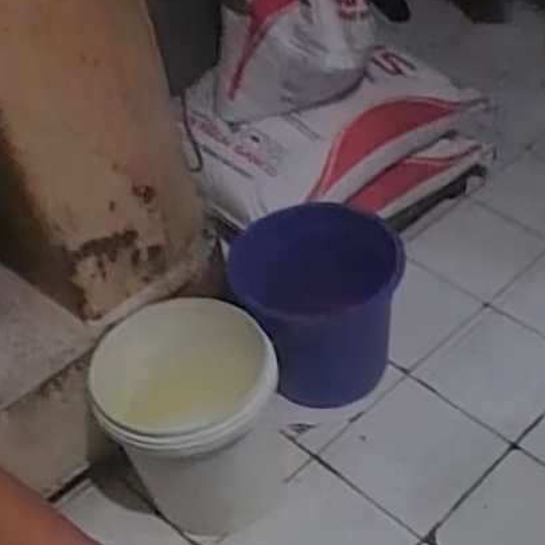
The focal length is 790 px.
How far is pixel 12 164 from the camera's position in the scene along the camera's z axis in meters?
1.320

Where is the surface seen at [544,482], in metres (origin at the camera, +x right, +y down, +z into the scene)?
(0.531, 0.409, 1.462)

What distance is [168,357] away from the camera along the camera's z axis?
1.523m

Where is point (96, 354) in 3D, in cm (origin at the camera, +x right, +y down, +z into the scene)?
(-32.6, 16.0, 154.0)

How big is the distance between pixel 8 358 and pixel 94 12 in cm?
64.7

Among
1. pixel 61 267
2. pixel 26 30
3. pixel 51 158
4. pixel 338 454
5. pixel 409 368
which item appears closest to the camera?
pixel 26 30

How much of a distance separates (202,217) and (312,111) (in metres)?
0.340

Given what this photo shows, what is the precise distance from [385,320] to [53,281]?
1.999 ft

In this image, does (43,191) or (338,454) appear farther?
(338,454)

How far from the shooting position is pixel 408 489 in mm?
1549

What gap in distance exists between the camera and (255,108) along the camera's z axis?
184.5 cm

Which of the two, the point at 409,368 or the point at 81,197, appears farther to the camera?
the point at 409,368

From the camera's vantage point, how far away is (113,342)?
153.8 cm

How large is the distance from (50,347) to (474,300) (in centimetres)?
96.8

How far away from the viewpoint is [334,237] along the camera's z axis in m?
1.563

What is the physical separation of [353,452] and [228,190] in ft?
2.117

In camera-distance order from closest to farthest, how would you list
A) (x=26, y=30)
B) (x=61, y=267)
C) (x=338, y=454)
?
(x=26, y=30) < (x=61, y=267) < (x=338, y=454)

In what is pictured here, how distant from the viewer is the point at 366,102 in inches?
72.52

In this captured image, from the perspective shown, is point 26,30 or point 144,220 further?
point 144,220

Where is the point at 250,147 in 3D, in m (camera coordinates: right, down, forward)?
(-0.041, -0.267, 1.826)

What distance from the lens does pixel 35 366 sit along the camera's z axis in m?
1.542

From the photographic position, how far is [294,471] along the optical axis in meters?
1.625

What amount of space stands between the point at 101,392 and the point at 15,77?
585mm
